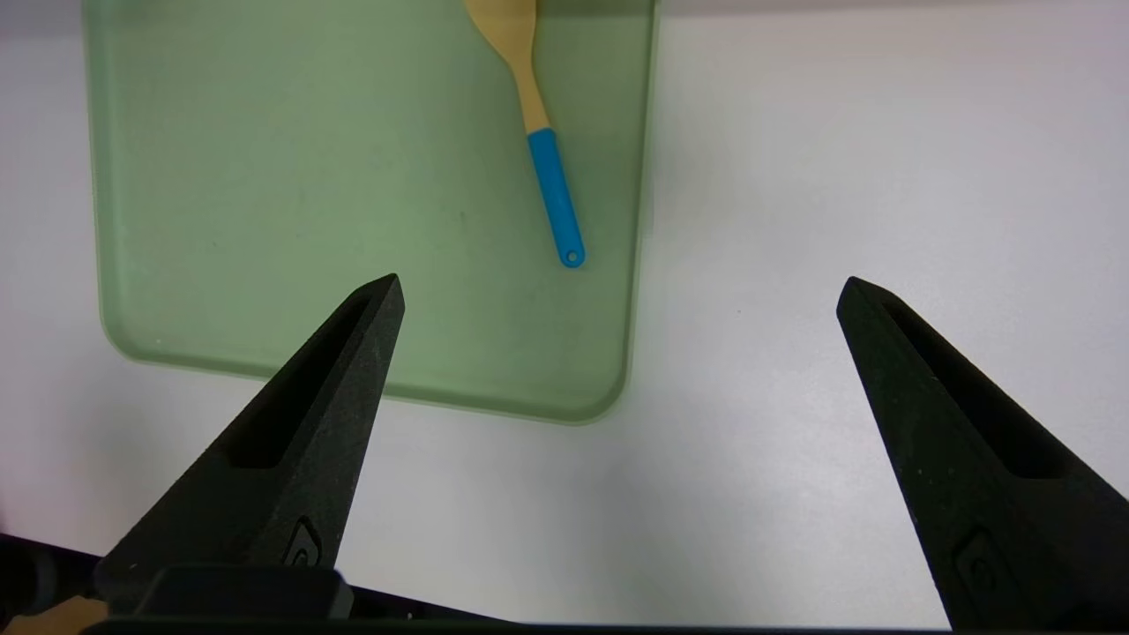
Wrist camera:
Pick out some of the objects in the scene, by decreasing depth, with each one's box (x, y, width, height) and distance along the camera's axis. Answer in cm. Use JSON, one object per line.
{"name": "green tray", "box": [84, 0, 571, 423], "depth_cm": 37.3}
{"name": "blue handled wooden spatula", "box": [465, 0, 122, 268], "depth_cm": 31.8}

